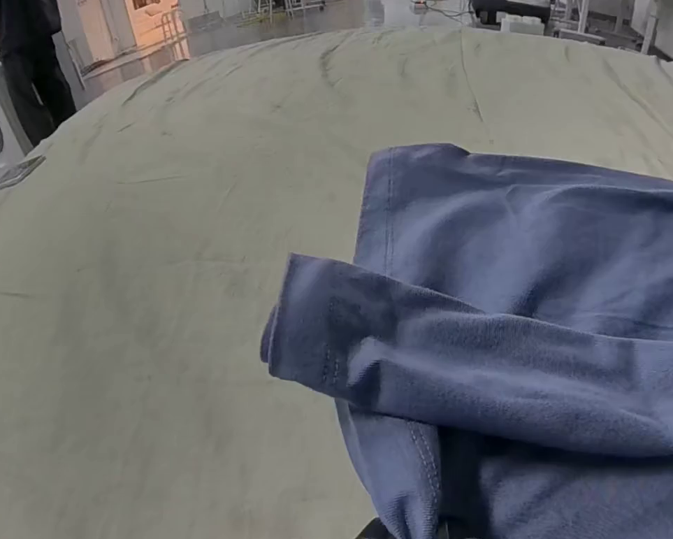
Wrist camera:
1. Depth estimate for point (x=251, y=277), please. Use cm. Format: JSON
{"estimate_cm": 22.9}
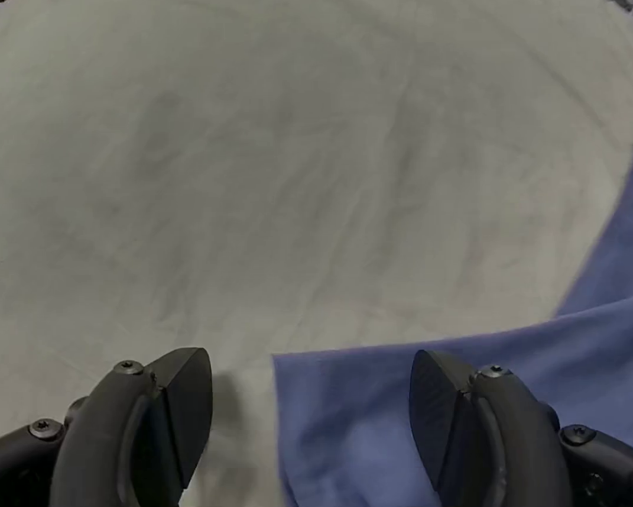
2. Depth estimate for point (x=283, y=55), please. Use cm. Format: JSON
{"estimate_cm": 22.3}
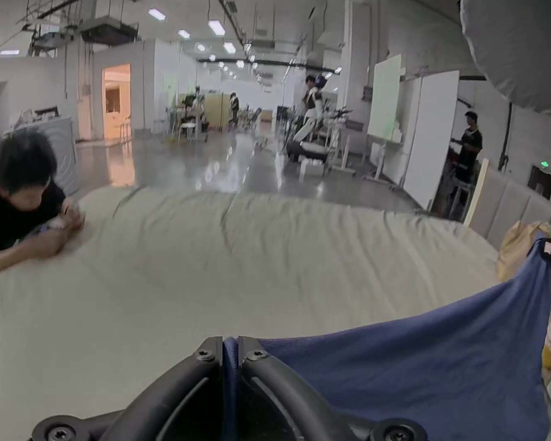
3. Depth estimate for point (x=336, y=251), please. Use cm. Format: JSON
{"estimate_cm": 67.2}
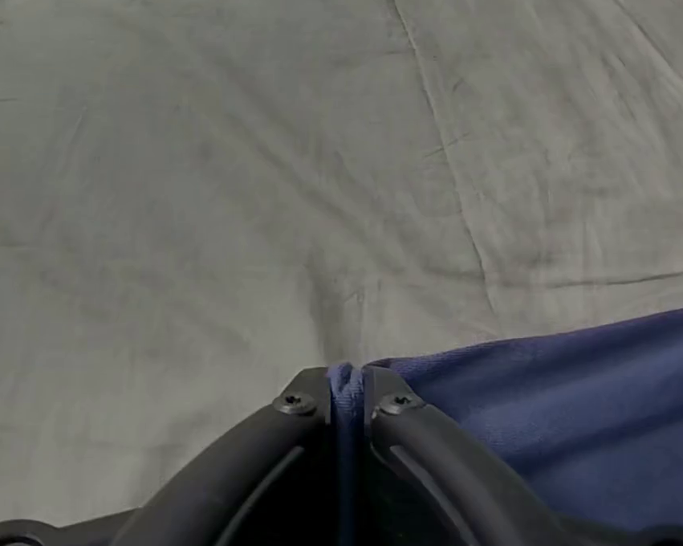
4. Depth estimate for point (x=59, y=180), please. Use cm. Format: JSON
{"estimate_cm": 23.4}
